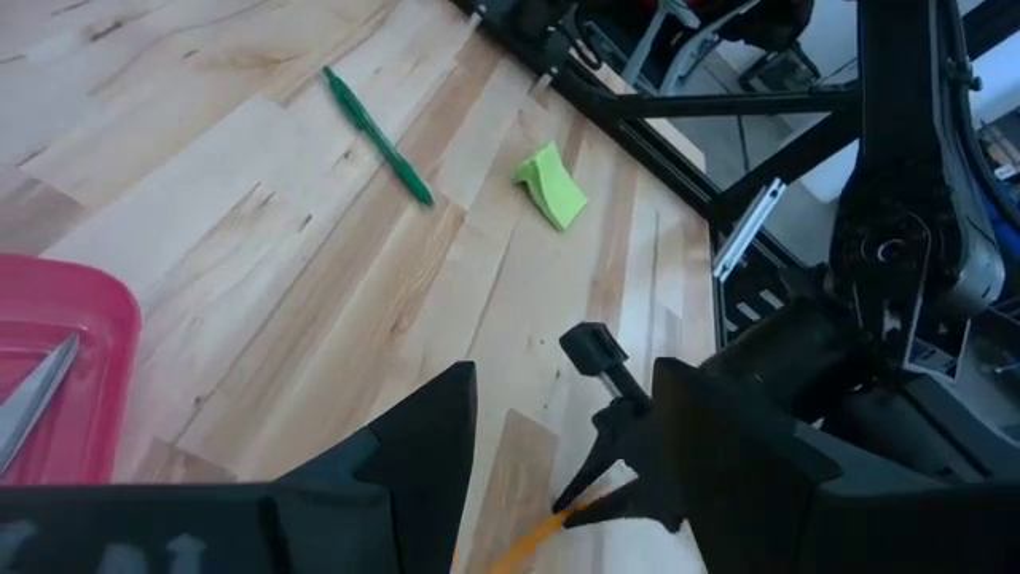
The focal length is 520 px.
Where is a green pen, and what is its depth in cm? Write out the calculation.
Position in the image: (356, 112)
Opposite edges: (321, 69), (430, 205)
Size in pixels = √((430 - 321)² + (205 - 69)²) = 174 px
Real size ≈ 14.4 cm
Distance = focal length · real size / size in pixels = 520 · 14.4 / 174 = 43.0 cm
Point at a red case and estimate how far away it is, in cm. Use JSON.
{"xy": [61, 297], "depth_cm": 22.3}
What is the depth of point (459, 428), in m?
0.087
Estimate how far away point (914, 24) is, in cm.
25.6
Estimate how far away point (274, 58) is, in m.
0.397
